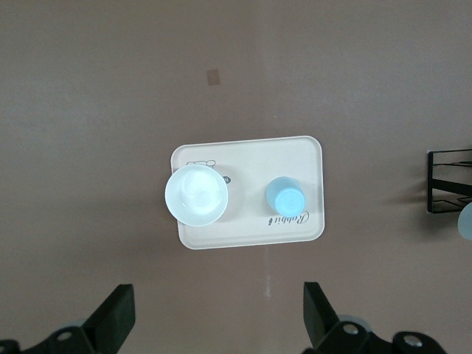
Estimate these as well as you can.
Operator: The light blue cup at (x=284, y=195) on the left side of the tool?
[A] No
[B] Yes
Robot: [A]
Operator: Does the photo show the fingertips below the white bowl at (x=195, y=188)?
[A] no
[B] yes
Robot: [B]
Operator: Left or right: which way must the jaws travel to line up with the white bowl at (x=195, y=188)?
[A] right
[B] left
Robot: [B]
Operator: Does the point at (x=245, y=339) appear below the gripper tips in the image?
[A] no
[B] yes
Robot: [B]
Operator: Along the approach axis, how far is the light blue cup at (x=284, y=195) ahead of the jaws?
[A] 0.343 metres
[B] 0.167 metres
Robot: [A]
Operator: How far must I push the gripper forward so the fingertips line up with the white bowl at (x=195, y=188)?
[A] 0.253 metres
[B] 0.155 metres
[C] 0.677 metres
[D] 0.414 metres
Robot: [D]
